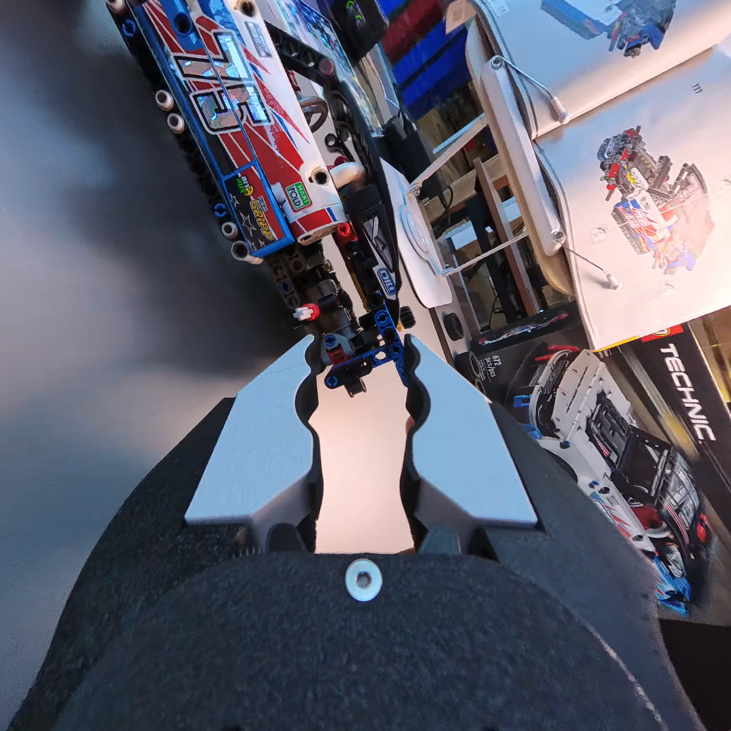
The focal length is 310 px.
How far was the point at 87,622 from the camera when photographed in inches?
1.88

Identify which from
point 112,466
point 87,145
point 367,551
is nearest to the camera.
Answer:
point 112,466

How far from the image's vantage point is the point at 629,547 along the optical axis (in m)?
0.393

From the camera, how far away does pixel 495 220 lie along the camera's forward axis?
150.9 centimetres

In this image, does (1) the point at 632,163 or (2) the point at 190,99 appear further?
(1) the point at 632,163

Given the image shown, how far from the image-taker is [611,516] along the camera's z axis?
405mm

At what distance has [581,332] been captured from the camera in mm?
426

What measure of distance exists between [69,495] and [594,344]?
45.3 centimetres

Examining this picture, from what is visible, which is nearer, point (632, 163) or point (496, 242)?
point (632, 163)

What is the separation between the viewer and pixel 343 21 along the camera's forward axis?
473mm

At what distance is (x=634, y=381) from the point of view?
15.46 inches

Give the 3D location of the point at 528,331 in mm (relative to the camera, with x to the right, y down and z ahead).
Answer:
(257, -54, 483)

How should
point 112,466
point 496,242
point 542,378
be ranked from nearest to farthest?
1. point 112,466
2. point 542,378
3. point 496,242

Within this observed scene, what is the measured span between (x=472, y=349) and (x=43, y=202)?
1.705ft

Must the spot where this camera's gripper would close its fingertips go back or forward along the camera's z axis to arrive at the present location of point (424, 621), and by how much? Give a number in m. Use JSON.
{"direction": "back", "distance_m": 0.108}

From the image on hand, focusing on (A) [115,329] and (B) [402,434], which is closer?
(A) [115,329]

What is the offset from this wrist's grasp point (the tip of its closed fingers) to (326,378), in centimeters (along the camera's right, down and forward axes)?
(-1.9, 2.1, -0.1)

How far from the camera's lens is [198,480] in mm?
69

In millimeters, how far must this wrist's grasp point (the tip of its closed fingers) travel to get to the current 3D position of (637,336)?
379

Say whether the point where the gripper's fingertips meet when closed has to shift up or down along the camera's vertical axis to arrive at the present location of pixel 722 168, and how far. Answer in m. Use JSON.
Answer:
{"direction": "up", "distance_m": 0.185}

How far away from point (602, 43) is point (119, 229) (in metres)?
0.449

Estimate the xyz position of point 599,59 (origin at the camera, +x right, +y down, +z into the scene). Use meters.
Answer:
(0.227, -0.295, 0.296)

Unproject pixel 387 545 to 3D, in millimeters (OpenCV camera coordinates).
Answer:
(15, 125, 213)

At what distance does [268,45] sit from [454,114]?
5.936 meters

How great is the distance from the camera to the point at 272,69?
0.116 m

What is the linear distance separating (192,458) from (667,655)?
1014 mm

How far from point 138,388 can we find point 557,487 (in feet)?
0.478
